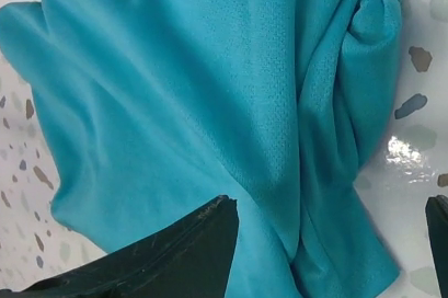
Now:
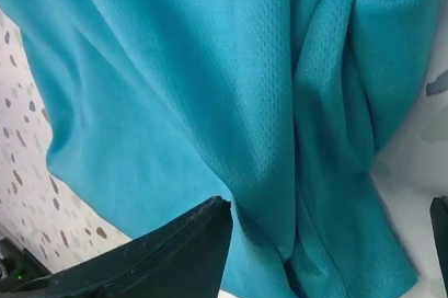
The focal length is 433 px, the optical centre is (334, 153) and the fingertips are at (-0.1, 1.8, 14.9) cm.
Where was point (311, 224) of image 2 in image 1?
[312, 227]
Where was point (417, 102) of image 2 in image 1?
[389, 124]
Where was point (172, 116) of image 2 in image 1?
[191, 148]
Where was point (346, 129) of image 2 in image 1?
[337, 147]
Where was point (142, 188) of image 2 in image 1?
[153, 219]
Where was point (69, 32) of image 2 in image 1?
[86, 89]
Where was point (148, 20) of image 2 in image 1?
[178, 70]
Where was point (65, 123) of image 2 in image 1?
[72, 170]
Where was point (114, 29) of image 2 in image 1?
[149, 78]
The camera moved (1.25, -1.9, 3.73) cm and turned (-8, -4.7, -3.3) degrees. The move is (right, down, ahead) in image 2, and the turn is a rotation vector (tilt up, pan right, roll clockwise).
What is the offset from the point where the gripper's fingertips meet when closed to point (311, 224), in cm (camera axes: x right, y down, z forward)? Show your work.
Match in image 1: (312, 227)
Lens distortion: small
Corrected for the turn = (312, 227) rotated by (8, 4.7, 3.3) degrees = (345, 165)
Shift in y = 165 - 224 = -59 px
Pixels from centre = 165 - 153 = 12 px
Depth = (focal length × move down - pixels from centre × move ahead) / shift = (433 × (-1.9) - 12 × 3.73) / (-59) = (-822.7 - 44.76) / (-59) = -867.46 / (-59) = 14.7 cm
Right of the camera = (x - centre x) × depth / focal length = (311 - 334) × 14.7 / 433 = -0.8 cm
Down from the camera = (y - centre y) × depth / focal length = (224 - 153) × 14.7 / 433 = 2.4 cm
From the fingertips = (right, down, depth) - fingertips = (-0.8, 2.4, 14.7) - (-0.1, 1.8, 14.9) = (-0.7, 0.6, -0.2) cm
Between the fingers? yes
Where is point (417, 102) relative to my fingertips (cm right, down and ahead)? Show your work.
Match in image 1: (389, 124)
Lens distortion: small
Corrected for the turn = (389, 124) rotated by (8, 4.7, 3.3) degrees = (430, 66)
Shift in y = 66 - 102 = -36 px
Pixels from centre = 66 - 153 = -87 px
Depth = (focal length × move down - pixels from centre × move ahead) / shift = (433 × (-1.9) - (-87) × 3.73) / (-36) = (-822.7 - (-324.51)) / (-36) = -498.19 / (-36) = 13.8 cm
Right of the camera = (x - centre x) × depth / focal length = (417 - 334) × 13.8 / 433 = 2.6 cm
Down from the camera = (y - centre y) × depth / focal length = (102 - 153) × 13.8 / 433 = -1.6 cm
From the fingertips = (right, down, depth) - fingertips = (2.6, -1.6, 13.8) - (-0.1, 1.8, 14.9) = (2.7, -3.4, -1.1) cm
Between the fingers? no
